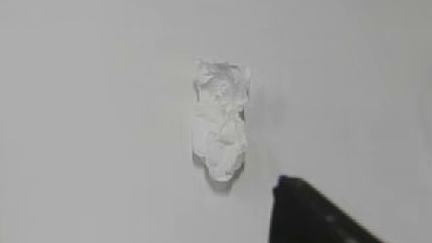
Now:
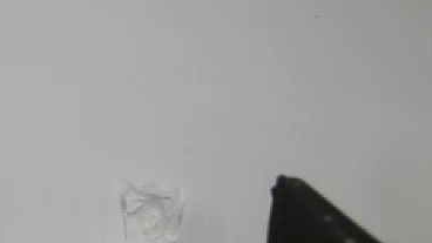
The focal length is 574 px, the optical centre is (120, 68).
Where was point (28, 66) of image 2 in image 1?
out of view
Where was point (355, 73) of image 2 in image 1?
out of view
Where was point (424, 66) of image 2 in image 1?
out of view
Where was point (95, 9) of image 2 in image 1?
out of view
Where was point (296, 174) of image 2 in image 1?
[351, 66]
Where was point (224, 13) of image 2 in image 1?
out of view
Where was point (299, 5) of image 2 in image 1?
out of view
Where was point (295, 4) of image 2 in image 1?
out of view
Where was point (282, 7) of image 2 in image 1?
out of view
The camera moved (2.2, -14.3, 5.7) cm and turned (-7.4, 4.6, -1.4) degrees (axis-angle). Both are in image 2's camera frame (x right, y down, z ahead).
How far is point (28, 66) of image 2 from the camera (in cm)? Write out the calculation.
Same point in image 1: out of view, so can't triangulate
Estimated depth ≈ 47.2 cm
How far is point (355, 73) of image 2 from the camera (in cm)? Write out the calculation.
Same point in image 1: out of view, so can't triangulate
Estimated depth ≈ 50.7 cm
